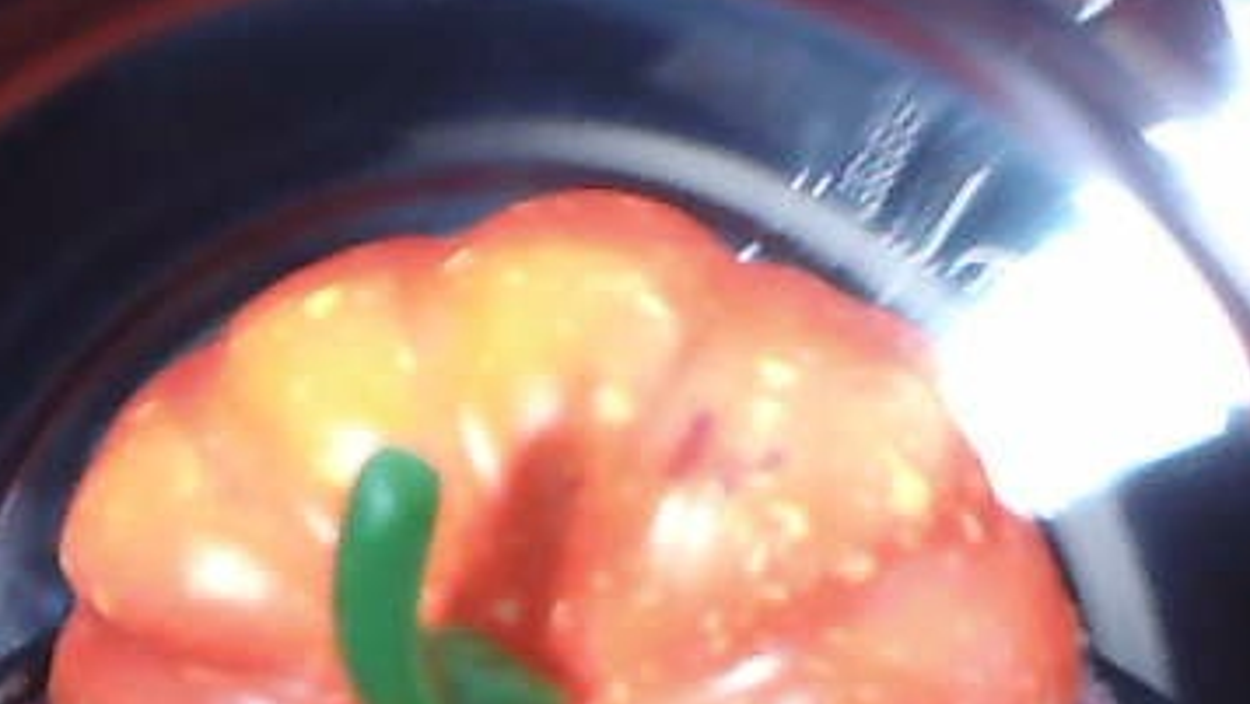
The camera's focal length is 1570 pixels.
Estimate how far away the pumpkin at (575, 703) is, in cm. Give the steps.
True size ≈ 7.6 cm
Edges: (50, 703), (1073, 703)
Size in the image = 1073 - 50 = 1023 px
Depth = focal length × true size / size in the image = 1570 × 7.6 / 1023 = 11.7 cm
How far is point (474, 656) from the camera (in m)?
0.10
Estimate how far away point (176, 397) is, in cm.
12.0
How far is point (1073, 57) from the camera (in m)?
0.15
